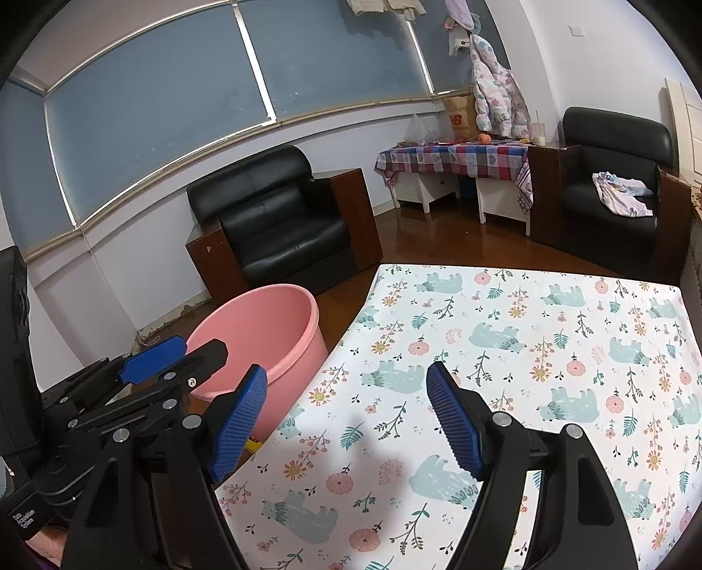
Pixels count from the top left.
Q: What's the as-the-crow-flies distance from pixel 183,297 to pixel 528,255? In meters, please. Format: JSON
A: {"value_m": 2.3}
Q: Let me know the depth of pixel 244,98. In meters, please. Format: JSON
A: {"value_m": 1.4}
Q: If I'm looking through this camera, how far away is pixel 266,283? In meters, please. Format: JSON
A: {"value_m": 1.2}
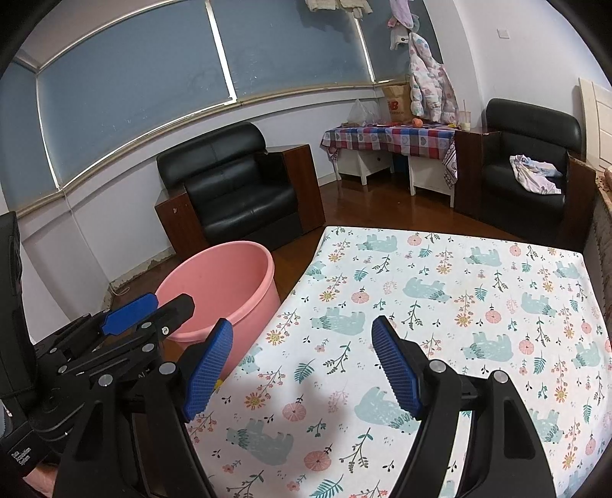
Q: What's the as-the-crow-flies distance from pixel 319,380 to pixel 282,315? In meters, please. Format: JSON
A: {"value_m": 0.1}
Q: Let me know the depth of pixel 211,353. In meters, please. Format: JSON
A: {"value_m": 0.1}
Q: If I'm looking through this camera, how far away is pixel 473,198? In meters, please. Format: JSON
A: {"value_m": 1.2}
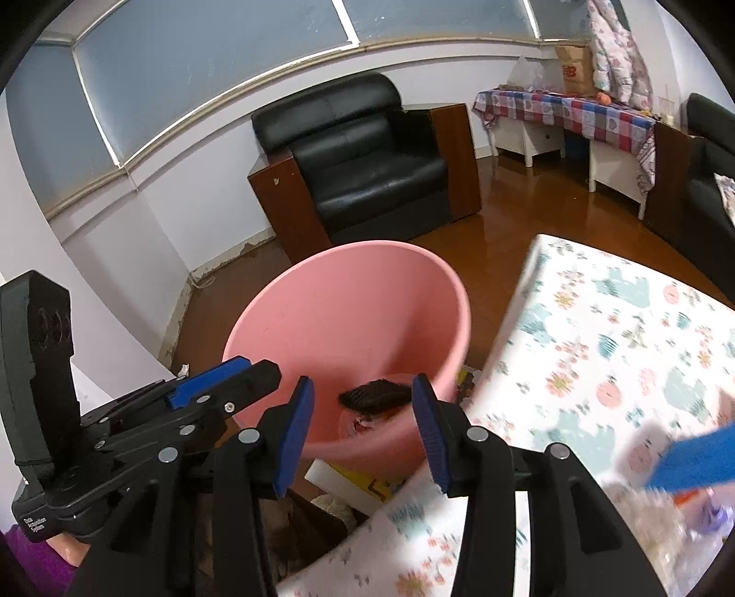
Q: What's the as-the-crow-flies distance from pixel 487,89 to pixel 362,168? In meters, please. Format: JSON
A: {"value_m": 1.4}
Q: Let me know the depth of pixel 362,168. In meters, please. Format: JSON
A: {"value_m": 1.1}
Q: If I'm looking through this camera, how far away is pixel 229,150? In meters, please. Format: JSON
A: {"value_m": 1.4}
